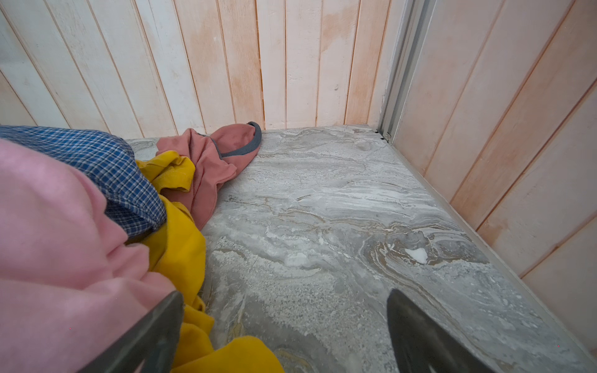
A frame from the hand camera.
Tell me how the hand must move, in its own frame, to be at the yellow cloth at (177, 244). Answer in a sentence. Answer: Move 0.094 meters to the left, 0.043 meters down and 0.084 meters forward.
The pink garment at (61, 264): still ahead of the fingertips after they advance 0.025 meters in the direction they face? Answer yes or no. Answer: No
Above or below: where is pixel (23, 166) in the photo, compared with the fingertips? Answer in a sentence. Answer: In the photo, pixel (23, 166) is above the fingertips.
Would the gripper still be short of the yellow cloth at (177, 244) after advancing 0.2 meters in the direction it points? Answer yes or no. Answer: No
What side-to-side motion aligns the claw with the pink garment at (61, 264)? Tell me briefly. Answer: 0.106 meters to the left or so.
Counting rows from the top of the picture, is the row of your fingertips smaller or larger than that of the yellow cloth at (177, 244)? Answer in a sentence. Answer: The row number is larger for the fingertips.
